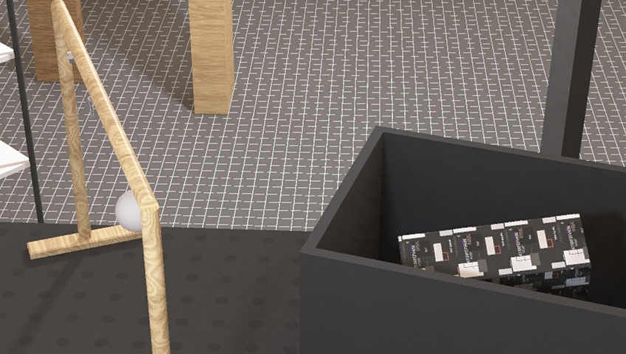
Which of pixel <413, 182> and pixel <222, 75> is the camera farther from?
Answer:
pixel <222, 75>
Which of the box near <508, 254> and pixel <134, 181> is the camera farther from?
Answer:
box near <508, 254>
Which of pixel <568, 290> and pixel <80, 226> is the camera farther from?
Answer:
pixel <80, 226>
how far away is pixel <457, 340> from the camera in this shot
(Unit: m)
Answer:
1.26
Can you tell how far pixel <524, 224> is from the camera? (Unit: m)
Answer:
1.35
